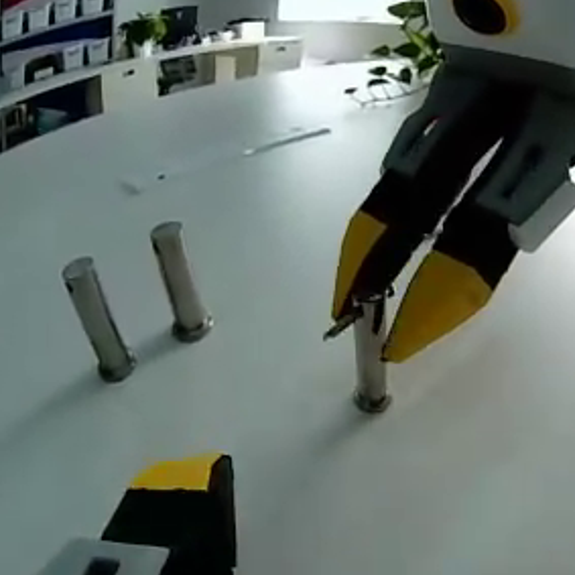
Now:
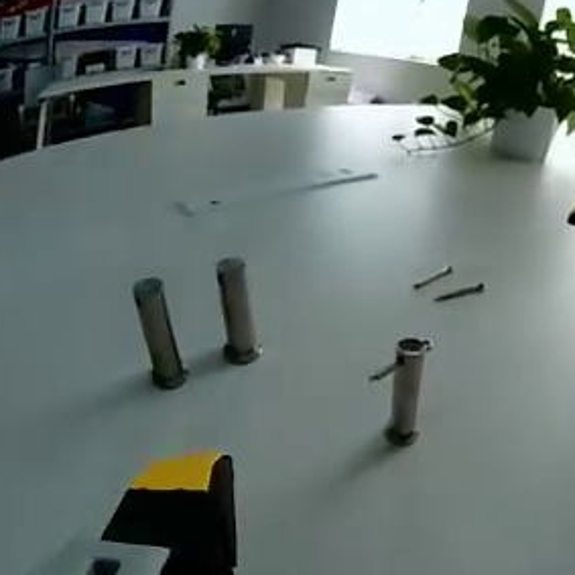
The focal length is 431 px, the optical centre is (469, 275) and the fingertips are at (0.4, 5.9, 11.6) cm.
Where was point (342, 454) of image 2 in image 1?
[311, 428]
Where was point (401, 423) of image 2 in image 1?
[370, 388]
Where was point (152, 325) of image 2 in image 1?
[89, 312]
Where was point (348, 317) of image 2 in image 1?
[302, 276]
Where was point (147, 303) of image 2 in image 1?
[81, 288]
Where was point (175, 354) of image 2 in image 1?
[119, 341]
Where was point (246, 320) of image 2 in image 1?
[189, 290]
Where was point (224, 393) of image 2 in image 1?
[176, 376]
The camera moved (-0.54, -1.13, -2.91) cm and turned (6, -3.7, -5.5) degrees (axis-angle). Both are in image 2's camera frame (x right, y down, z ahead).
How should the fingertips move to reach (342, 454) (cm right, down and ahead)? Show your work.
In image 1: (311, 428)
Lens distortion: too large to triangulate
Depth by eye: about 20.5 cm
Right of the camera: about -6.7 cm
Down from the camera: about 9.4 cm
From the fingertips = (right, down, depth) - fingertips = (-6.7, 9.4, 20.5) - (0.4, 5.9, 11.6) = (-7.1, 3.5, 8.9) cm
Would the fingertips close on that exact spot? no
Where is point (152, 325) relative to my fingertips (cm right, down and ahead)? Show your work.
In image 1: (89, 312)
Lens distortion: too large to triangulate
Depth by eye: about 18.8 cm
Right of the camera: about -17.4 cm
Down from the camera: about 2.8 cm
From the fingertips = (right, down, depth) - fingertips = (-17.4, 2.8, 18.8) - (0.4, 5.9, 11.6) = (-17.8, -3.1, 7.2) cm
Would the fingertips close on that exact spot? no
